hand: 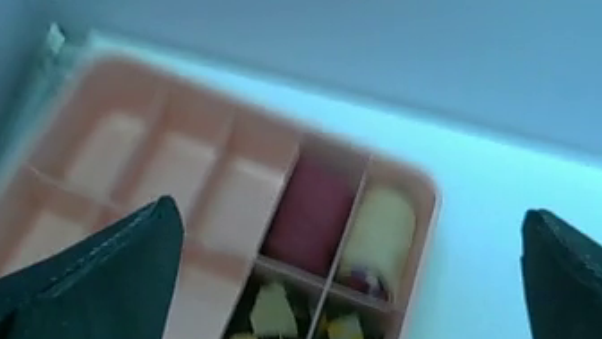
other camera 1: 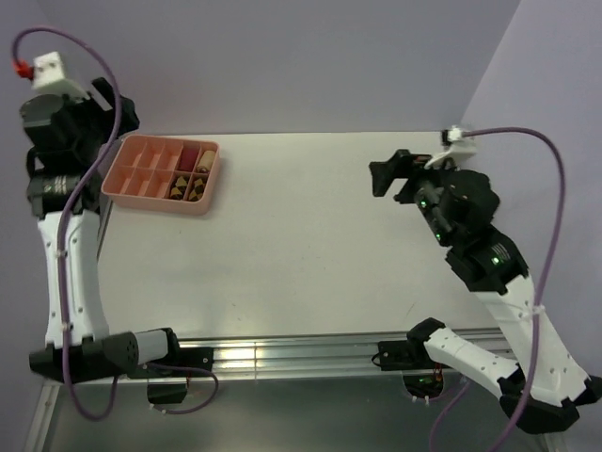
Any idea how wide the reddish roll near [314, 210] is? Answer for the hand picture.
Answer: About 2 inches
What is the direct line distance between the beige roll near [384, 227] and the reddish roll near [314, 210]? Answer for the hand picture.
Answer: About 2 inches
